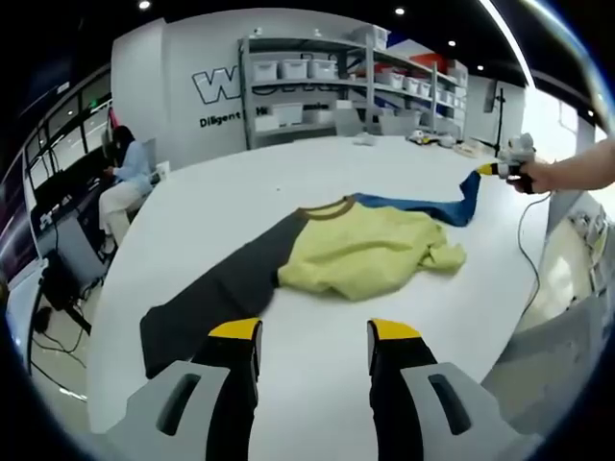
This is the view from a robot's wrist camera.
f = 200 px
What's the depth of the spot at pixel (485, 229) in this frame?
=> 36.7 centimeters
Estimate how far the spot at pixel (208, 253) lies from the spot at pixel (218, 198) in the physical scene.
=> 24.0 centimeters
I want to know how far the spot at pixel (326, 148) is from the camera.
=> 93.3 centimeters
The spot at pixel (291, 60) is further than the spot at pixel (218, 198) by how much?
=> 107.7 centimeters
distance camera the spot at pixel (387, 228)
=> 37.9 centimeters
